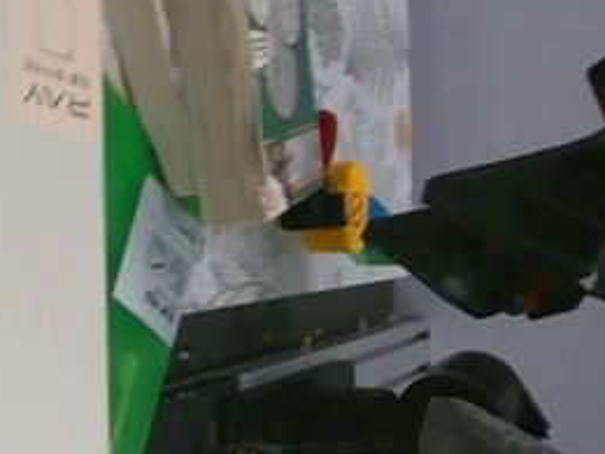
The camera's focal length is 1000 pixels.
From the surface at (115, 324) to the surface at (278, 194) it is 4.0 in.
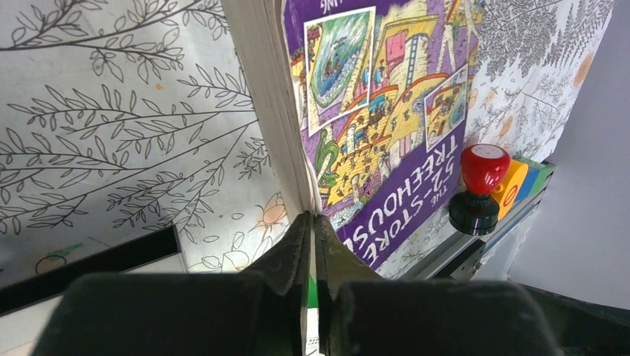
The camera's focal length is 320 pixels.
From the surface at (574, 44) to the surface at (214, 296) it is 17.0 in.
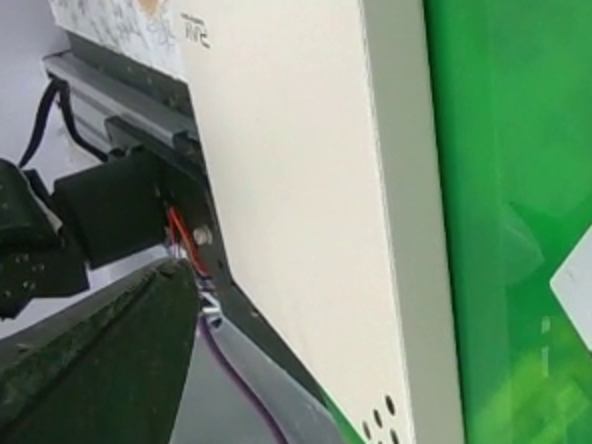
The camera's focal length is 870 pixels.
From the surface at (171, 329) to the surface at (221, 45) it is 10.7 in.
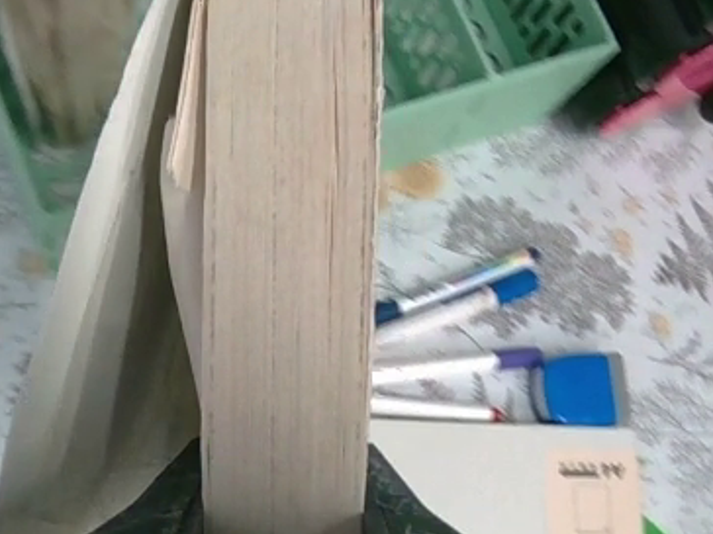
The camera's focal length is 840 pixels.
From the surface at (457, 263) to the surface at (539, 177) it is 3.4 in.
